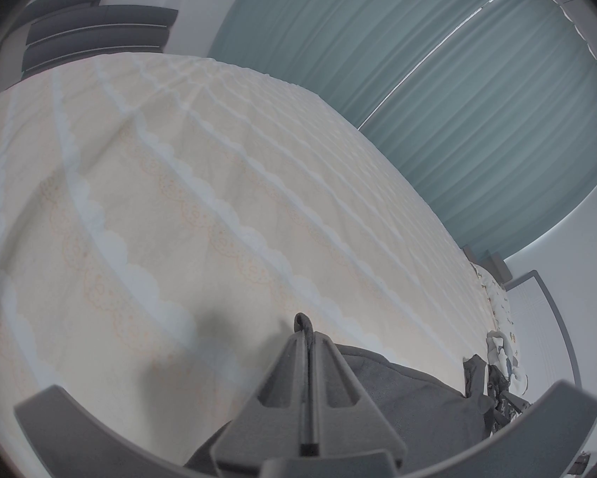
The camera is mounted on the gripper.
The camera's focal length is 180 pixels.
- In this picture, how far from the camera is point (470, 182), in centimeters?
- 92.9 centimeters
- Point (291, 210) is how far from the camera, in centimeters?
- 18.4 centimeters
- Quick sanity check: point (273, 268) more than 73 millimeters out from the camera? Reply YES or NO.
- YES
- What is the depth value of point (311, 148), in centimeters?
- 31.0 centimeters
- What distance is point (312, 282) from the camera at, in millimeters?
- 149 millimeters
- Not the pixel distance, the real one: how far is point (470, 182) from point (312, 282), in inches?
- 58.2 inches
